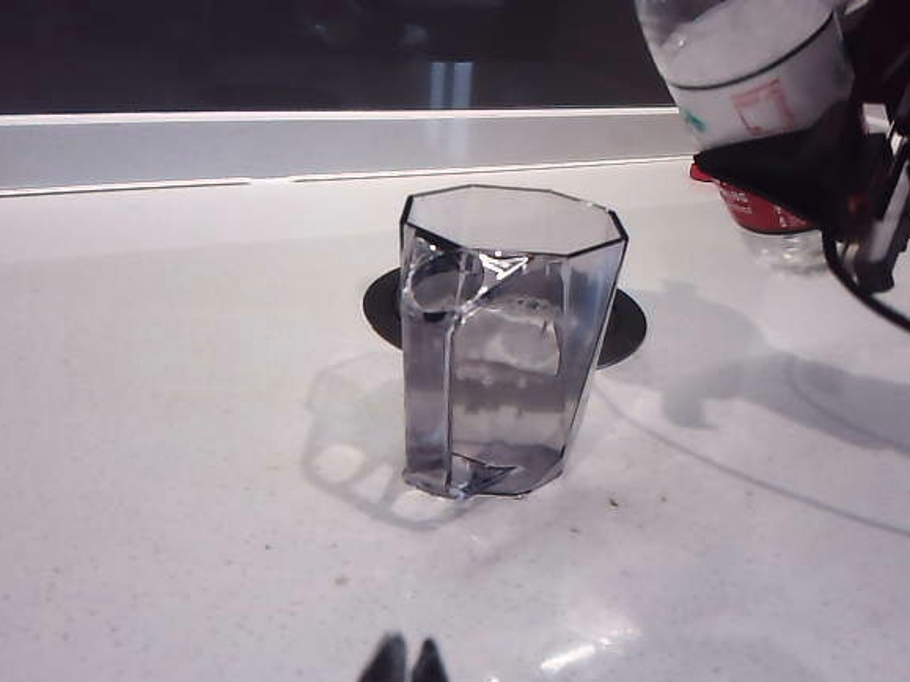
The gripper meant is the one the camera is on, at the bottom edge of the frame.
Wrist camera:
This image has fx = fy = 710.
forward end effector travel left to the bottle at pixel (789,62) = 23 cm.
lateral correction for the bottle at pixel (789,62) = Right.
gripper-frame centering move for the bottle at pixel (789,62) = Right by 12 cm, then up by 5 cm.
